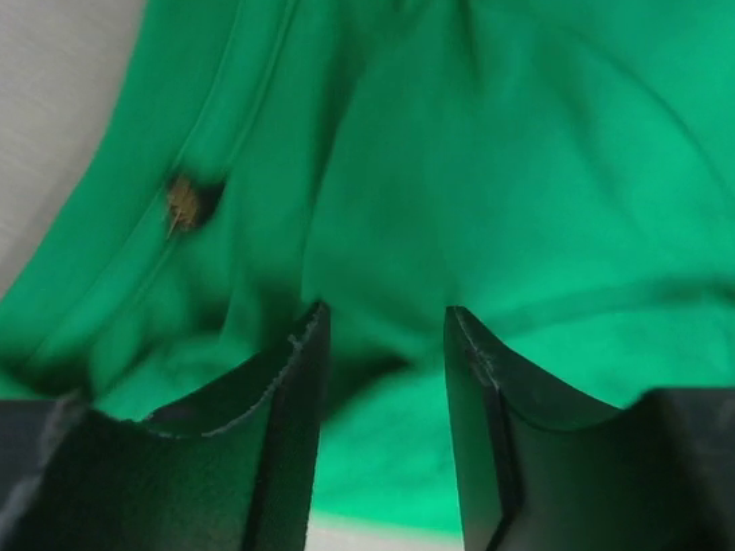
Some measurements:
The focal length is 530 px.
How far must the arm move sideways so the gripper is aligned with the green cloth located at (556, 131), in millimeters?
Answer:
Right 41mm.
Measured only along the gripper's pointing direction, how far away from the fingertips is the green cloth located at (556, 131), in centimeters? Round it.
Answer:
2cm.
